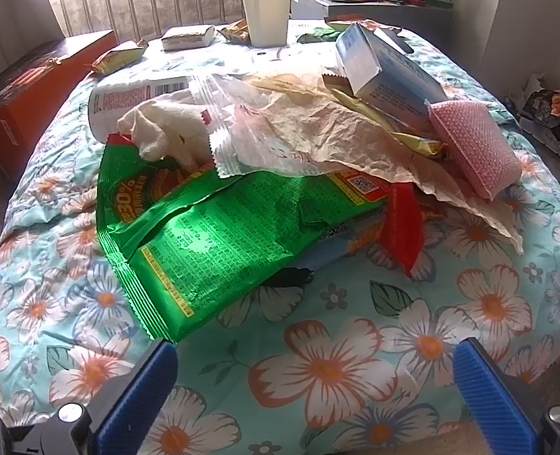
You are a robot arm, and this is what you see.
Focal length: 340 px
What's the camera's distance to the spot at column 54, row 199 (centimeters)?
Approximately 27.2 cm.
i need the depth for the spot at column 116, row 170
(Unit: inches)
I'd estimate 8.3 in.
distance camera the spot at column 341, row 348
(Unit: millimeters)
I'd say 180 mm.
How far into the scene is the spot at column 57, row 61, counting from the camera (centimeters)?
About 72.9 cm from the camera.
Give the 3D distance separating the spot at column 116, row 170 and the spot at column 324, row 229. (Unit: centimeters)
Roughly 14.4 cm.
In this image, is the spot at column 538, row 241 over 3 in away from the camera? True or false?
true
